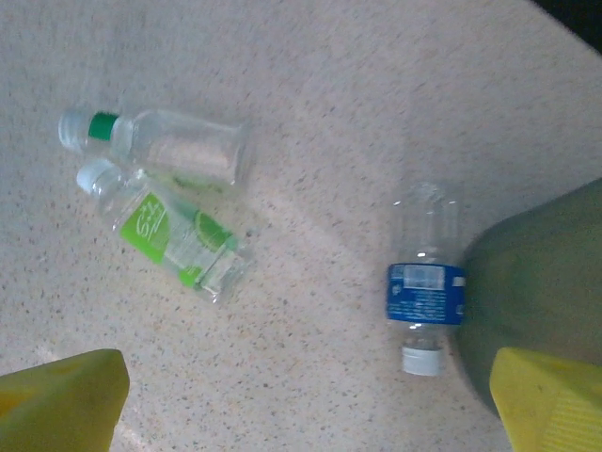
Input: How far off is the blue-label bottle near (425, 282) from whoever took this picture? Answer in inches.
Output: 11 inches
Input: Can you see whether the point at (566, 271) or the green-label bottle near (174, 240) is farther from the camera?
Output: the green-label bottle near (174, 240)
Input: Compare the depth of the point at (243, 134) and the point at (360, 250). Which is farther?
Output: the point at (360, 250)
Input: How far from the point at (243, 134) is the blue-label bottle near (425, 282)? Answer in inches.
Output: 8 inches
Input: Measure the green-label bottle near (174, 240) to the point at (376, 430), straight line. Answer in inches.
Output: 9 inches
Input: What's the distance from my viewpoint to the point at (173, 228)? Answer in inches.
Output: 11 inches
